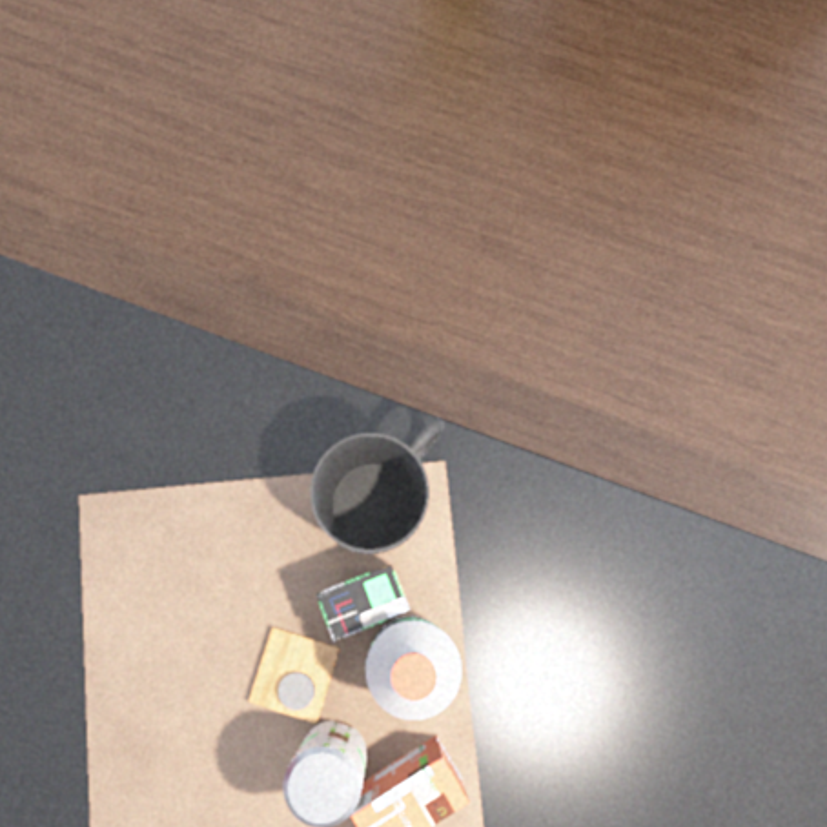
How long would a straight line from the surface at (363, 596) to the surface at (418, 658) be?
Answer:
about 0.102 meters
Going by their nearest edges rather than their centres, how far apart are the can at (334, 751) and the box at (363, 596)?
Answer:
about 0.068 meters
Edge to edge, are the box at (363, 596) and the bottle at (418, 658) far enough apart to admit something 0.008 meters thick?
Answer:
no
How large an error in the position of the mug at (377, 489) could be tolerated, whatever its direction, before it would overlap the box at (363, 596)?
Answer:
about 0.010 meters
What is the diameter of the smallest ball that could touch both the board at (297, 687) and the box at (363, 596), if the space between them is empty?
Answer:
about 0.010 meters
